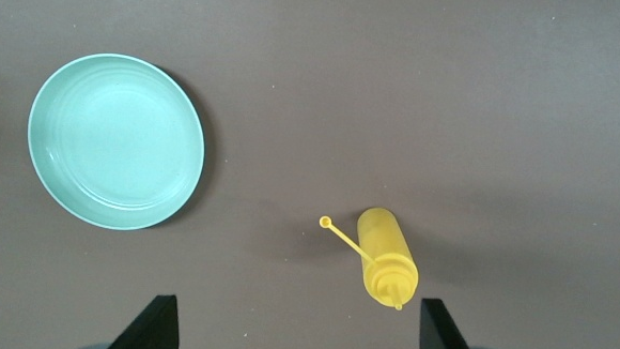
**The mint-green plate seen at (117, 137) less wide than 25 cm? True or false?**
true

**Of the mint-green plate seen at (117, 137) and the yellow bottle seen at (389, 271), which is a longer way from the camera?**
The mint-green plate.

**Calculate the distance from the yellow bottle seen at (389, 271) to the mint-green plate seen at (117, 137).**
They're about 14 in apart.

